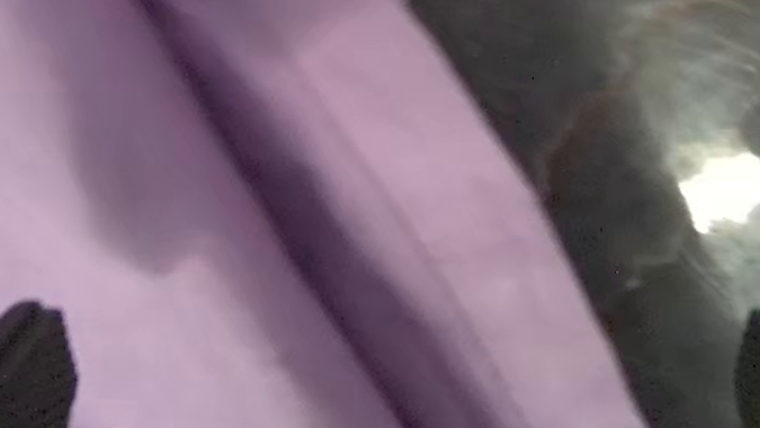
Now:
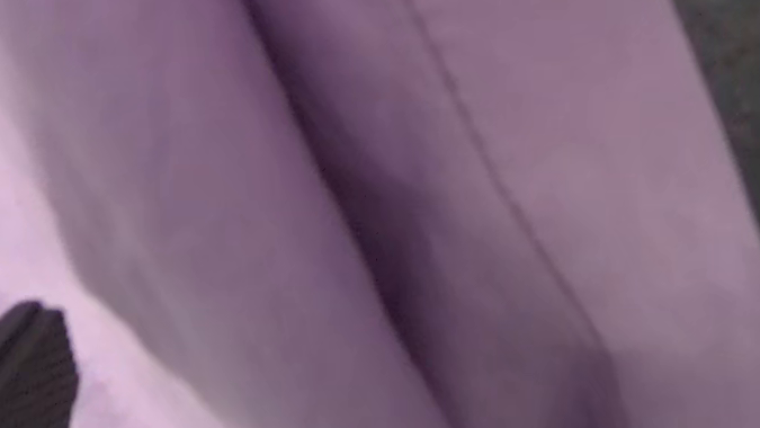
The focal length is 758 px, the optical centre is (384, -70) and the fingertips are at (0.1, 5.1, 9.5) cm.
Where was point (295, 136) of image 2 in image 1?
[215, 140]
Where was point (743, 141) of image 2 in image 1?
[503, 114]
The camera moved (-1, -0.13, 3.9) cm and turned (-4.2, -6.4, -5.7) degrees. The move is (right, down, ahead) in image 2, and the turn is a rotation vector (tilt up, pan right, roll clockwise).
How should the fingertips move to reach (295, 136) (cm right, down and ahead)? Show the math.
In image 1: (215, 140)
Lens distortion: small, but non-square pixels can throw off triangulation
Estimated depth ≈ 10.2 cm
Right of the camera ≈ -1.2 cm
Down from the camera ≈ 2.6 cm
Offset = (right, down, depth) − fingertips = (-1.2, 2.6, 10.2) − (0.1, 5.1, 9.5) = (-1.3, -2.5, 0.7) cm
Between the fingers? no
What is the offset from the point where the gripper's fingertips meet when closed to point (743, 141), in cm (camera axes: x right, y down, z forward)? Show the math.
In image 1: (503, 114)
Lens distortion: small
Corrected for the turn = (503, 114) rotated by (4.2, 6.4, 5.7) degrees = (573, 75)
Disparity in x = 573 − 743 = -170 px
Pixels from centre = 573 − 384 = 189 px
Depth = (focal length × move right − pixels from centre × move ahead) ÷ disparity = (758 × (-1) − 189 × 3.9) ÷ (-170) = (-758 − 737.1) ÷ (-170) = -1495.1 ÷ (-170) = 8.8 cm
Right of the camera ≈ 4.2 cm
Down from the camera ≈ 2.3 cm
Offset = (right, down, depth) − fingertips = (4.2, 2.3, 8.8) − (0.1, 5.1, 9.5) = (4.1, -2.8, -0.7) cm
Between the fingers? no
